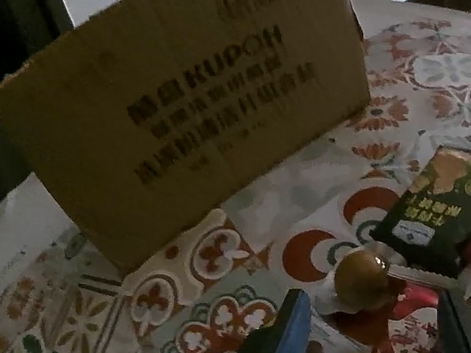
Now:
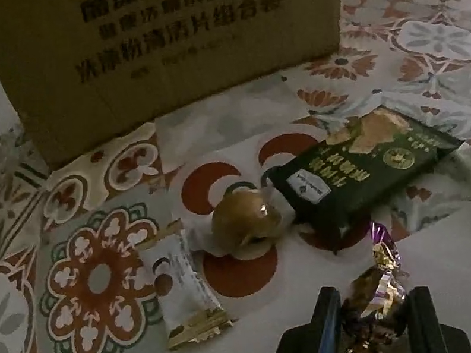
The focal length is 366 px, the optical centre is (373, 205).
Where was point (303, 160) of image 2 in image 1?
[398, 212]
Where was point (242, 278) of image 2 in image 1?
[379, 325]
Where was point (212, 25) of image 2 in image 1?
[259, 105]
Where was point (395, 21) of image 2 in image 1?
[405, 61]
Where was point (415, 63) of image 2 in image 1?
[442, 97]
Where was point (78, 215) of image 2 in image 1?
[177, 312]
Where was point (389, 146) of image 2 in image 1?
[465, 179]
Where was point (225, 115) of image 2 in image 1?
[292, 186]
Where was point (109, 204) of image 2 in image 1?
[208, 294]
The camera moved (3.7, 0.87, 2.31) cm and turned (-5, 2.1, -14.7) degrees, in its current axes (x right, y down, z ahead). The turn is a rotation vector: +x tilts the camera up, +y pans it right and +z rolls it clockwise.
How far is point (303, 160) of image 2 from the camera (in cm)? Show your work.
In image 1: (398, 212)
Lens distortion: small
Without the rotation = (398, 212) rotated by (5, -2.1, 14.7) degrees = (386, 185)
Shift in x = 386 - 303 = 83 px
Pixels from centre = 386 - 373 = 13 px
Depth = (focal length * move right - pixels from centre * move ahead) / shift = (366 * 3.7 - 13 * 2.31) / 83 = (1354.2 - 30.03) / 83 = 1324.17 / 83 = 16.0 cm
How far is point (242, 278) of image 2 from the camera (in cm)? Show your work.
In image 1: (379, 325)
Lens distortion: too large to triangulate
Depth ≈ 13.7 cm
